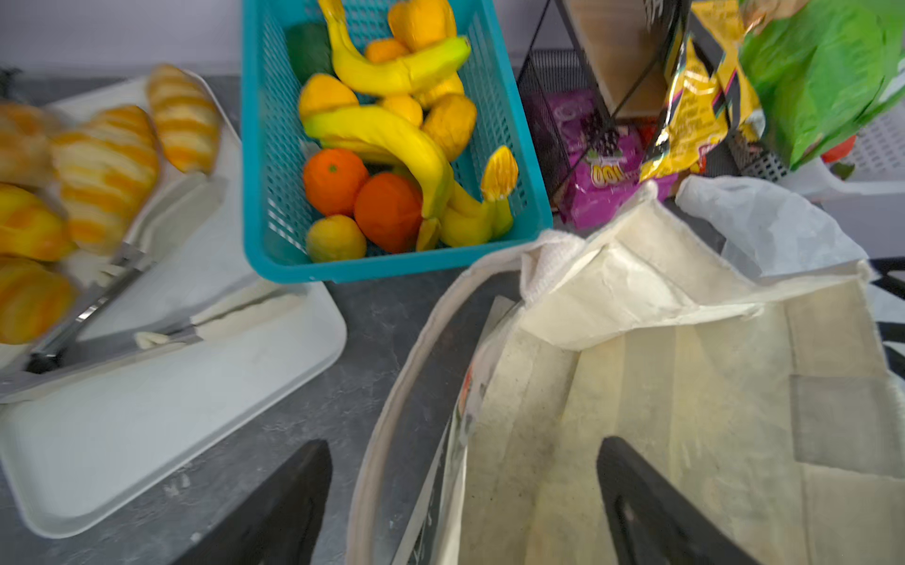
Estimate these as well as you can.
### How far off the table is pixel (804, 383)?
It's 0.225 meters up.

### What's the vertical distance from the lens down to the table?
It's 0.357 meters up.

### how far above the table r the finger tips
The drop is 0.253 meters.

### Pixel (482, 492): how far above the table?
Its height is 0.000 meters.

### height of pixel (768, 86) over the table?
It's 0.198 meters up.

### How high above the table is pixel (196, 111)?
It's 0.039 meters up.

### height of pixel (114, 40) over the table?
It's 0.022 meters up.

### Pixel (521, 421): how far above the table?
It's 0.000 meters up.

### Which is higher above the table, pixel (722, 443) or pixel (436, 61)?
It's pixel (722, 443).

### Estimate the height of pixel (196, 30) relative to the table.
Its height is 0.034 meters.

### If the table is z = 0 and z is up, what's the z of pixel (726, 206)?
Its height is 0.053 meters.

